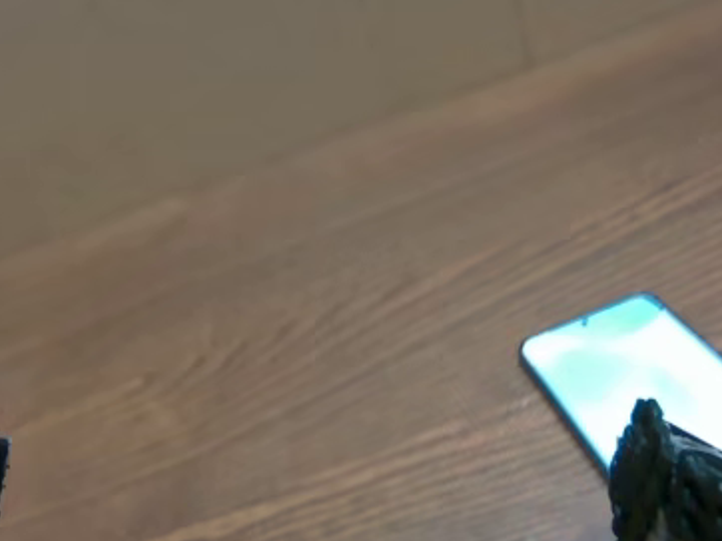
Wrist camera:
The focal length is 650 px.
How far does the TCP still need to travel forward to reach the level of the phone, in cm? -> 17.6
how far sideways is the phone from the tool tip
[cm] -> 14.6 to the right
